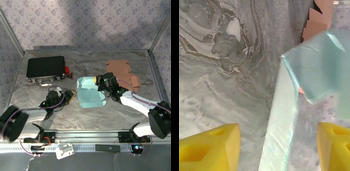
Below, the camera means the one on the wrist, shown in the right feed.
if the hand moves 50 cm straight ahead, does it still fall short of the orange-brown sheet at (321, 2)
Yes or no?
No.
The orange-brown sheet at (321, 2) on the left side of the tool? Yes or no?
No.
